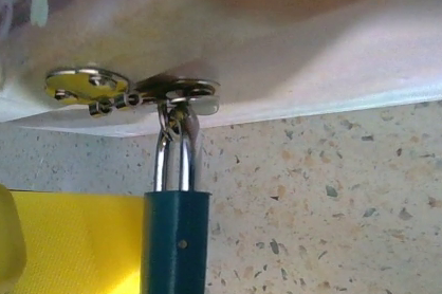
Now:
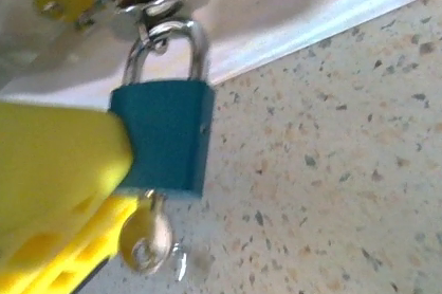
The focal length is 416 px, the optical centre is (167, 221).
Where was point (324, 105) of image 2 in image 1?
[348, 134]
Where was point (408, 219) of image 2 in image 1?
[438, 263]
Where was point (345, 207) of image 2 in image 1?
[368, 244]
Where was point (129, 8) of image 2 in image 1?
moved
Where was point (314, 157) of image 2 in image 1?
[336, 188]
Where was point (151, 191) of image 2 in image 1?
moved
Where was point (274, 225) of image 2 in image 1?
[290, 255]
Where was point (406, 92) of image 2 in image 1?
[440, 128]
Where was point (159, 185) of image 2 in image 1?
moved
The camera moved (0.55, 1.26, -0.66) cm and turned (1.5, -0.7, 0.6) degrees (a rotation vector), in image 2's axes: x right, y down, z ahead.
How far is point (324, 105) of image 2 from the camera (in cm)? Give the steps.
Match in image 1: (348, 134)
Lens distortion: small
With the camera's turn undone = (348, 134) rotated by (-1.5, 0.7, -0.6) degrees = (352, 143)
Shift in y = 143 - 105 = 38 px
Pixels from centre = 143 - 221 = -78 px
Depth = (focal length × move down - pixels from centre × move ahead) / shift = (416 × 1.26 - (-78) × (-0.66)) / 38 = (524.16 - 51.48) / 38 = 472.68 / 38 = 12.4 cm
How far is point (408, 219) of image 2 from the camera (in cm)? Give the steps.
Match in image 1: (438, 263)
Lens distortion: small
With the camera's turn undone = (438, 263) rotated by (-1.5, 0.7, -0.6) degrees = (447, 272)
Shift in y = 272 - 219 = 53 px
Pixels from centre = 272 - 221 = 51 px
Depth = (focal length × move down - pixels from centre × move ahead) / shift = (416 × 1.26 - 51 × (-0.66)) / 53 = (524.16 - (-33.66)) / 53 = 557.82 / 53 = 10.5 cm
